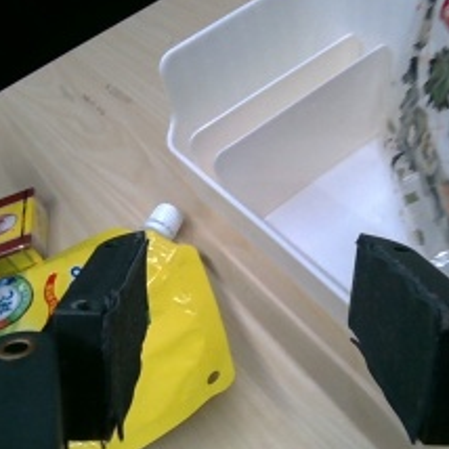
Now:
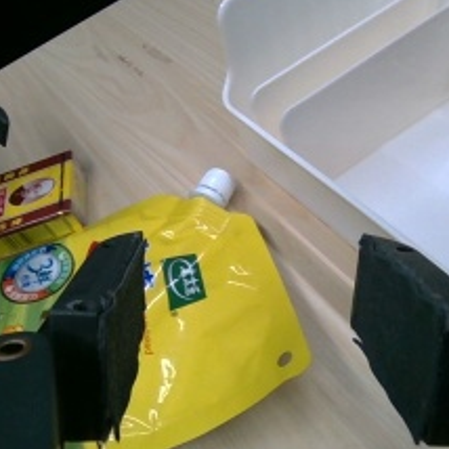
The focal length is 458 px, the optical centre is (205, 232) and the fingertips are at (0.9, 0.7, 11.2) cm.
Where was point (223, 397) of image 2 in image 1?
[161, 413]
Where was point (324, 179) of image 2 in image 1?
[250, 215]
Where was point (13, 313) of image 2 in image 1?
out of view
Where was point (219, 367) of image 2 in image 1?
[160, 385]
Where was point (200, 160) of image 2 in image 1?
[153, 195]
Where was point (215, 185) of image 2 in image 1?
[163, 219]
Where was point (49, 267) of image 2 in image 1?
[9, 298]
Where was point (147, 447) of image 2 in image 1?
out of view
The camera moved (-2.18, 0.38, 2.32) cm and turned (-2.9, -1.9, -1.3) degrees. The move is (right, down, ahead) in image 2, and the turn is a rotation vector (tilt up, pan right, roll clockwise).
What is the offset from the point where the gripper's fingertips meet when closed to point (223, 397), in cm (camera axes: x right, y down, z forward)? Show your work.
Same point in image 1: (161, 413)
Lens distortion: small
With the camera's turn undone = (161, 413) rotated by (2.9, 1.9, 1.3) degrees = (173, 385)
Disparity in x = 173 - 223 = -50 px
Pixels from centre = 173 - 205 = -32 px
Depth = (focal length * move right - pixels from centre * move ahead) / disparity = (458 * (-2.18) - (-32) * 2.32) / (-50) = (-998.44 - (-74.24)) / (-50) = -924.2 / (-50) = 18.5 cm
Right of the camera = (x - centre x) * depth / focal length = (223 - 205) * 18.5 / 458 = 0.7 cm
Down from the camera = (y - centre y) * depth / focal length = (397 - 232) * 18.5 / 458 = 6.7 cm
From the fingertips = (right, down, depth) - fingertips = (0.7, 6.7, 18.5) - (0.9, 0.7, 11.2) = (-0.2, 6.0, 7.3) cm
Between the fingers? no
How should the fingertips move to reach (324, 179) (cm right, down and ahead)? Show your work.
Same point in image 1: (250, 215)
Lens distortion: small
With the camera's turn undone = (250, 215) rotated by (2.9, 1.9, 1.3) degrees = (266, 193)
Disparity in x = 266 - 324 = -58 px
Pixels from centre = 266 - 205 = 61 px
Depth = (focal length * move right - pixels from centre * move ahead) / disparity = (458 * (-2.18) - 61 * 2.32) / (-58) = (-998.44 - 141.52) / (-58) = -1139.96 / (-58) = 19.7 cm
Right of the camera = (x - centre x) * depth / focal length = (324 - 205) * 19.7 / 458 = 5.1 cm
Down from the camera = (y - centre y) * depth / focal length = (179 - 232) * 19.7 / 458 = -2.3 cm
From the fingertips = (right, down, depth) - fingertips = (5.1, -2.3, 19.7) - (0.9, 0.7, 11.2) = (4.2, -3.0, 8.5) cm
Between the fingers? no
